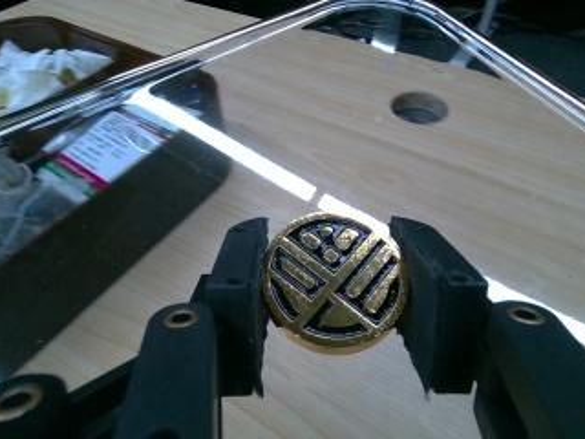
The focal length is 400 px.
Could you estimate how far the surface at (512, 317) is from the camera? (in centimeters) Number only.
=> 7
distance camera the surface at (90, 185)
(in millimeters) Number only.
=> 231
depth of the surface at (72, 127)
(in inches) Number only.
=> 10
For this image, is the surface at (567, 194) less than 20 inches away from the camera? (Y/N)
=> Y
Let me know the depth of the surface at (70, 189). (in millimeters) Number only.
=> 223
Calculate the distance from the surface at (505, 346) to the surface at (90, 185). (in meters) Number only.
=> 0.23
